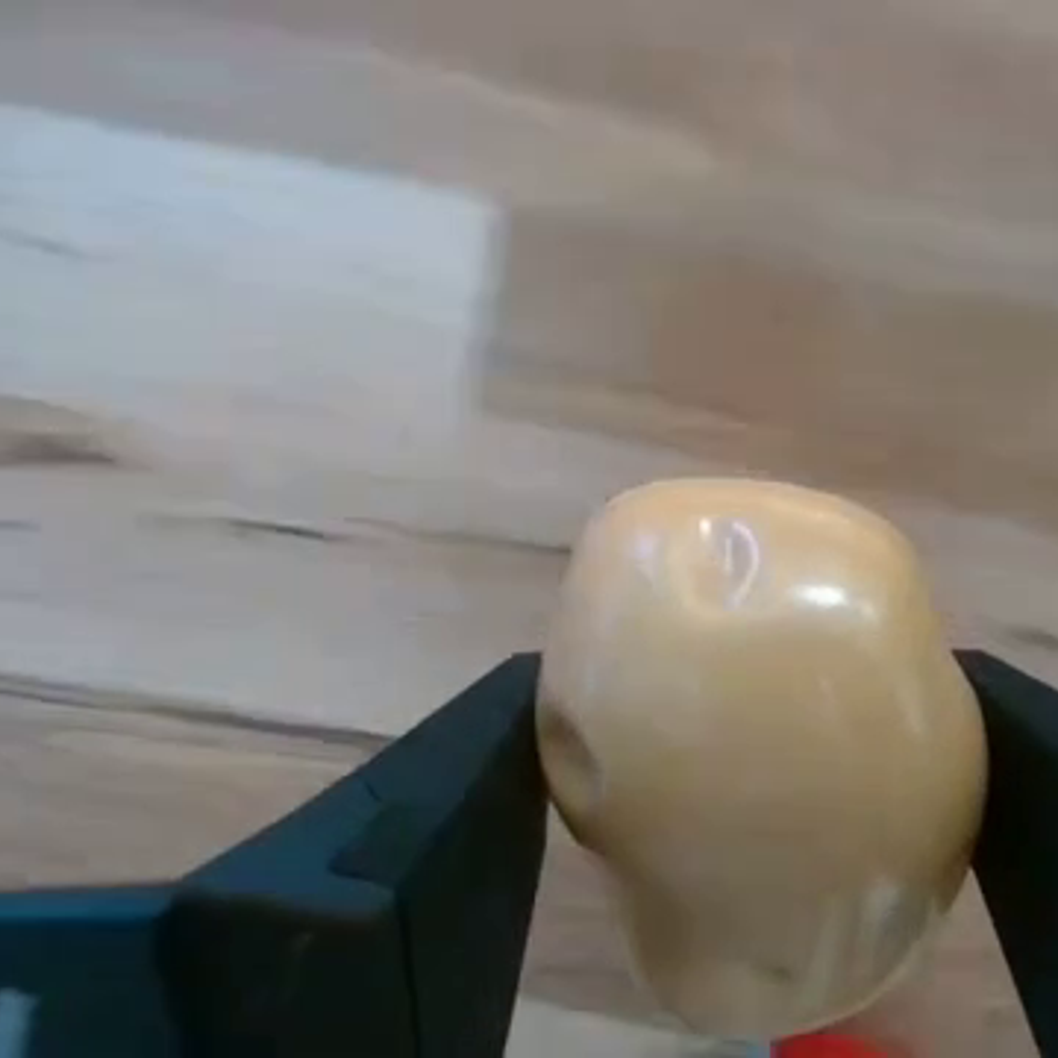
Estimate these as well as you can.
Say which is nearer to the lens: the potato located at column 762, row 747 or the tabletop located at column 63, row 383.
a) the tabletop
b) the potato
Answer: b
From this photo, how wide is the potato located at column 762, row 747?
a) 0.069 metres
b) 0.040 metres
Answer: b
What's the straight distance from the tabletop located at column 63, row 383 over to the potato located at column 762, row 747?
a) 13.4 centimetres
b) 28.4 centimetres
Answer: a
